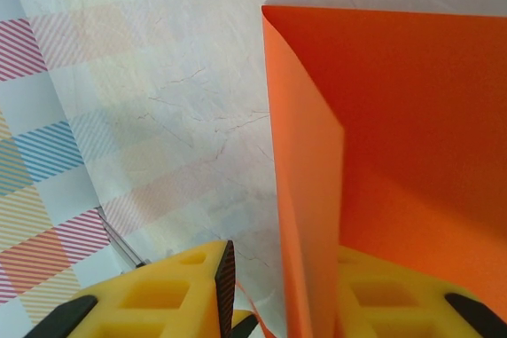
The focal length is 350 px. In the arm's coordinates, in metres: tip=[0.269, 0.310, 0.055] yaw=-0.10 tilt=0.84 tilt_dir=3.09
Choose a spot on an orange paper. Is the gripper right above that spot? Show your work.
Orange paper: pixel (411, 116)
Going straight down, the gripper lands at: (350, 197)
Offset right in the image ≈ 0.014 m
Offset up in the image ≈ 0.035 m
Image right, in the arm's axes = (cos(yaw), sin(yaw)) = (cos(-0.10), sin(-0.10)) = (0.995, -0.100)
Image up, in the arm's axes = (-sin(yaw), cos(yaw)) = (0.100, 0.995)
Move = offset right * image right + offset up * image up = 0.014 * (0.995, -0.100) + 0.035 * (0.100, 0.995) = (0.017, 0.033) m
New position = tip + move = (0.269, 0.310) + (0.017, 0.033) = (0.286, 0.343) m
Length of the move = sqrt(0.017^2 + 0.033^2) = 0.037 m
Lined up (within 0.02 m)? 0.037 >= 0.02, so no
